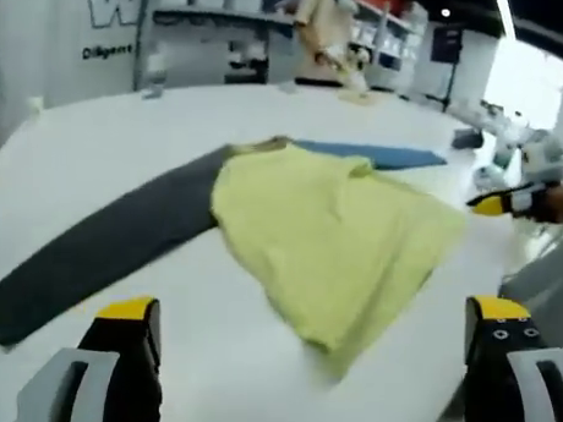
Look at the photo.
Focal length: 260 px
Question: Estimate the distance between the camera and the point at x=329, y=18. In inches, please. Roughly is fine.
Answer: 49 inches

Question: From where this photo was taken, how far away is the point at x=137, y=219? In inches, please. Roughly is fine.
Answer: 11 inches

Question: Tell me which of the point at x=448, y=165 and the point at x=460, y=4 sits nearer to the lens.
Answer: the point at x=448, y=165

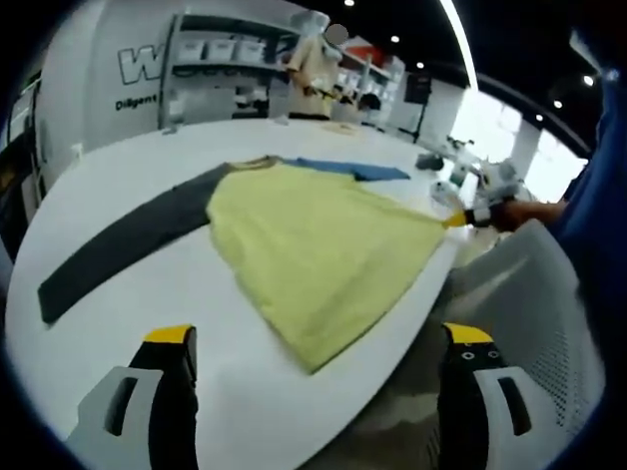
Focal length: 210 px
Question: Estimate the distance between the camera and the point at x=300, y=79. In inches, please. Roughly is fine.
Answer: 48 inches

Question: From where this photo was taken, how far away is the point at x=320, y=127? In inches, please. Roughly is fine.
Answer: 46 inches

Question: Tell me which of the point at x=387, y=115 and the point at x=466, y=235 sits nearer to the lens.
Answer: the point at x=466, y=235

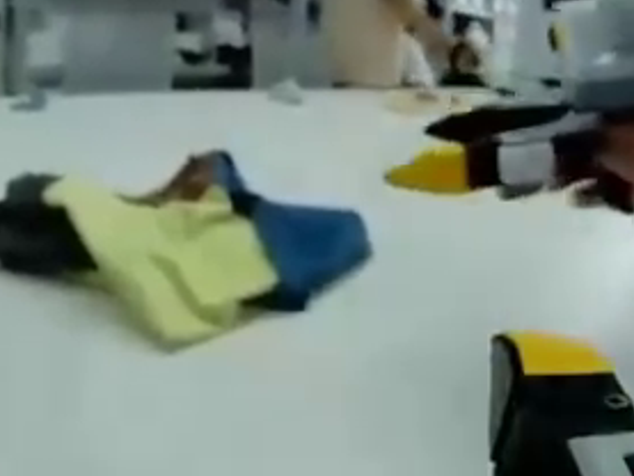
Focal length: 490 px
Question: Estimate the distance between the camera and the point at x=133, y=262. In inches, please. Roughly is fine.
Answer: 11 inches

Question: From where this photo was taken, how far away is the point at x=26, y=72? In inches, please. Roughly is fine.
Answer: 68 inches

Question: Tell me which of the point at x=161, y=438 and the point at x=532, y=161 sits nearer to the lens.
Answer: the point at x=161, y=438

